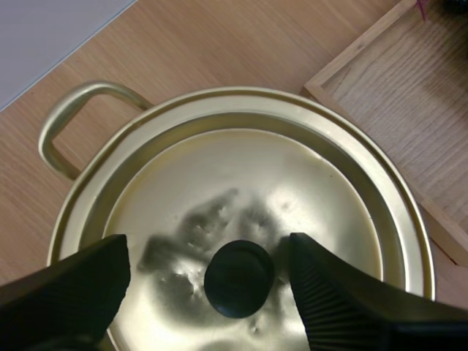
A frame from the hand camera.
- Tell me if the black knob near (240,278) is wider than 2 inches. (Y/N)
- N.
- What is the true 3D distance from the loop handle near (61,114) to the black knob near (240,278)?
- 4.0 inches.
